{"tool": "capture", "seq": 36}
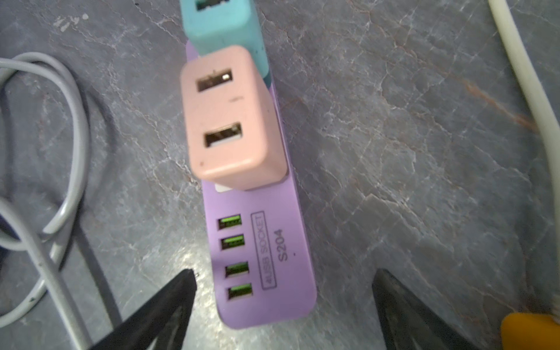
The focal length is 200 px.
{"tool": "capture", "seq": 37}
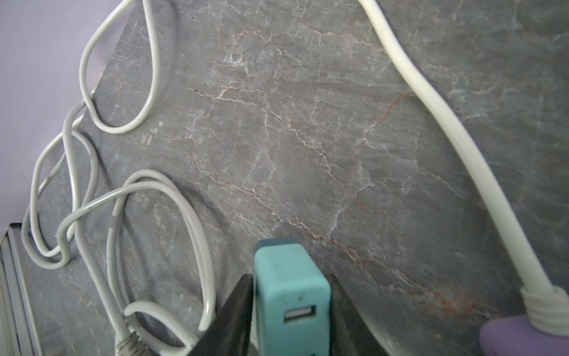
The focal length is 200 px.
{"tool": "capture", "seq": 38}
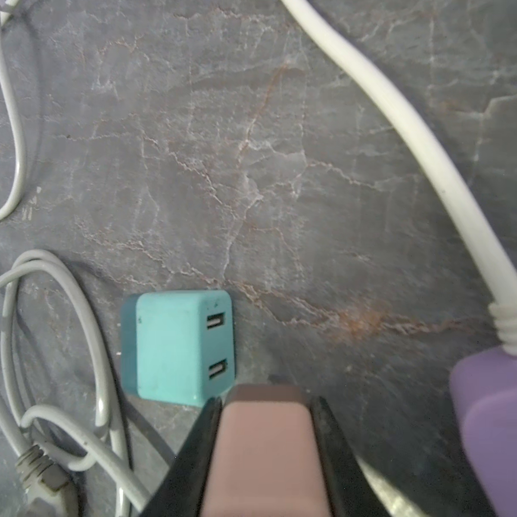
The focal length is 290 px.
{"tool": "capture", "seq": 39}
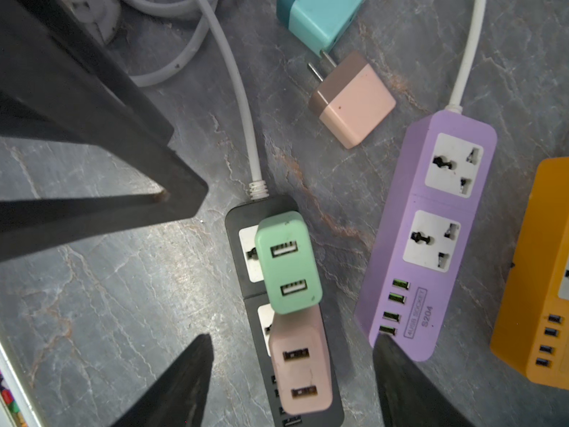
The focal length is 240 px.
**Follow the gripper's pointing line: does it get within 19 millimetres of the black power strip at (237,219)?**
No

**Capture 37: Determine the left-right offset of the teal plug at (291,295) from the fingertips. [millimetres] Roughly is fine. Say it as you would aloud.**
Right: two millimetres

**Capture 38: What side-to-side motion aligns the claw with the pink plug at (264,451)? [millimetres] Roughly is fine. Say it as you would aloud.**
Right: one millimetre

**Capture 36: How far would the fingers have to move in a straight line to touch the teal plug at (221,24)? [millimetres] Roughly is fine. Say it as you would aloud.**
One hundred three millimetres

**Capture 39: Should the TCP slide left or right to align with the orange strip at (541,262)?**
Right

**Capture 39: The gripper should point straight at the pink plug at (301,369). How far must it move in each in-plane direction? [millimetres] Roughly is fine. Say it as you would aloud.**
Right: six millimetres, then down: thirty millimetres

